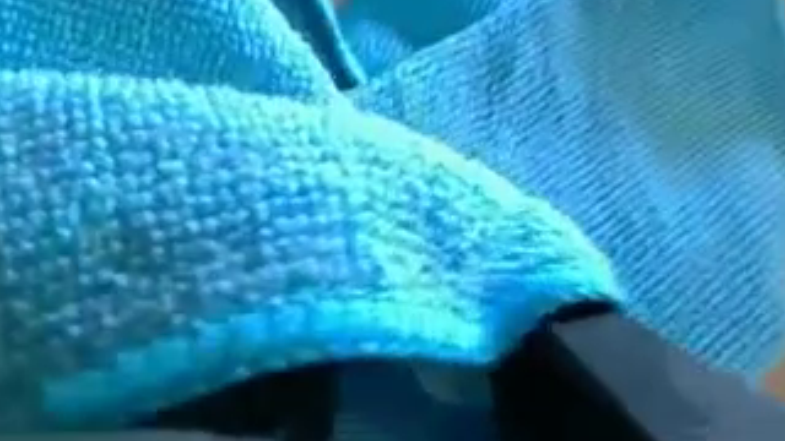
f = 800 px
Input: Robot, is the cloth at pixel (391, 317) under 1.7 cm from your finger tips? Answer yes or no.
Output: No
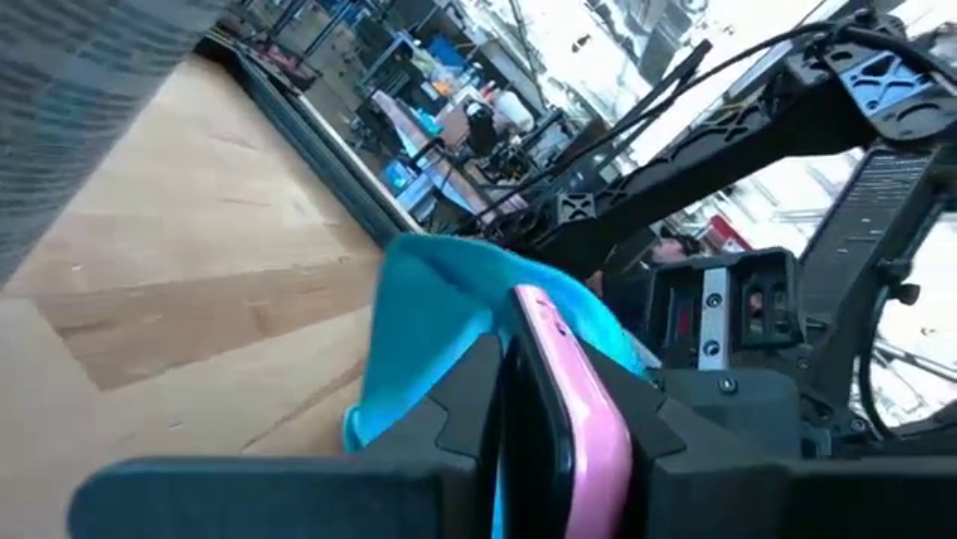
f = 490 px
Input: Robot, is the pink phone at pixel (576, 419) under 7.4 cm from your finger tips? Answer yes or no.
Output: Yes
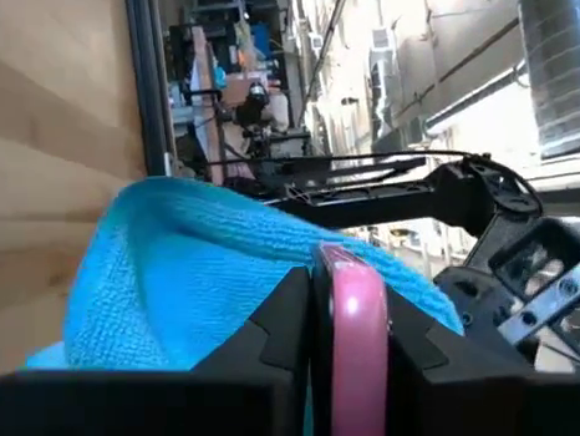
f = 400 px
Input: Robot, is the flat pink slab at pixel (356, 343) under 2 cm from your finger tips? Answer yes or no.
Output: No
